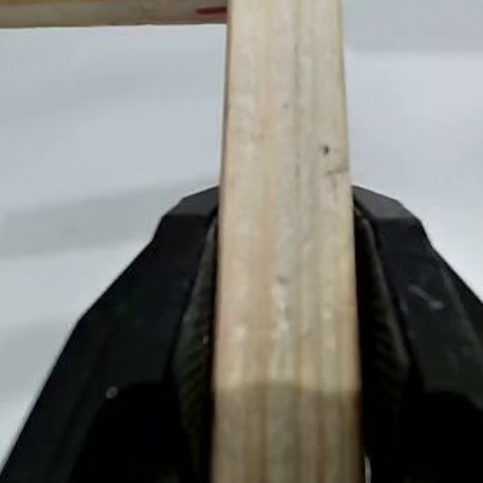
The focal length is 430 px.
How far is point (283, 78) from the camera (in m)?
0.082
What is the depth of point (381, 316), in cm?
6.1
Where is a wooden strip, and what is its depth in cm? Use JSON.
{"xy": [286, 456], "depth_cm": 6.0}
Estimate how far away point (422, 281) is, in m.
0.061
